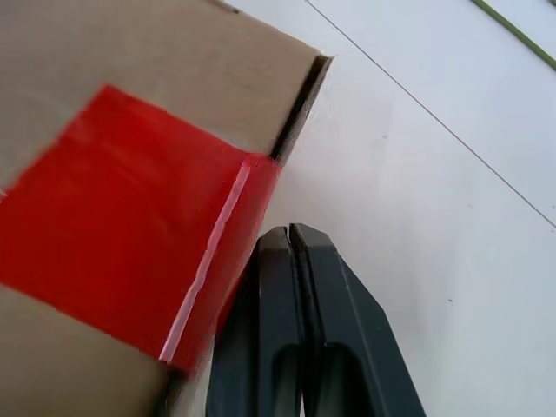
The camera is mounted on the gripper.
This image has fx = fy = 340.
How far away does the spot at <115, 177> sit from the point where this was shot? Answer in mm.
75
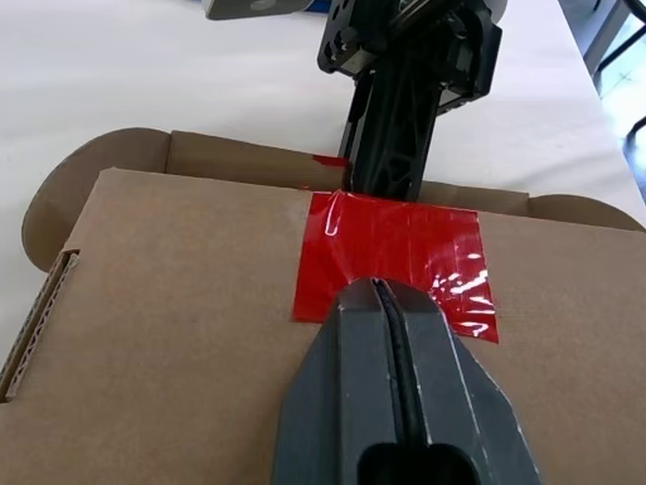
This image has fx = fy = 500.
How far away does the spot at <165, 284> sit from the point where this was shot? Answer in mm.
106
